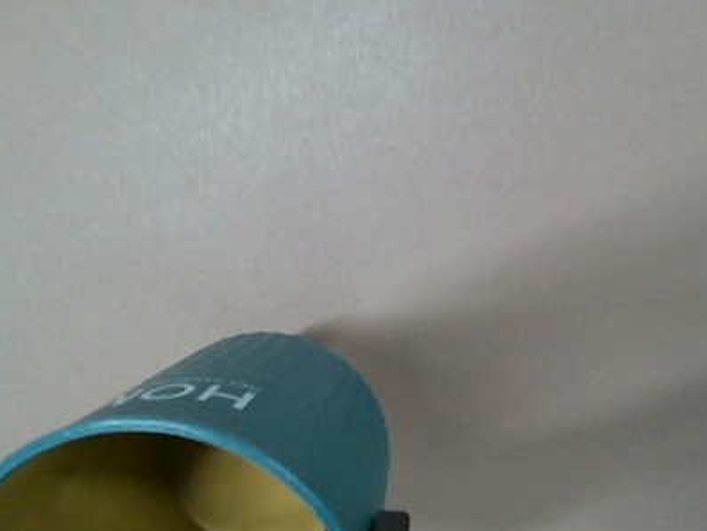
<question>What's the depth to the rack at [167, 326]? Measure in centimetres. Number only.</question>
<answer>no rack in this image</answer>
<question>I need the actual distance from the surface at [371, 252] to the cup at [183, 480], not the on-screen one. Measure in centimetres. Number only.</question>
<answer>10.1</answer>
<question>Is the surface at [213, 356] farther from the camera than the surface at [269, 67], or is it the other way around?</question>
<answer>surface at [269, 67]</answer>
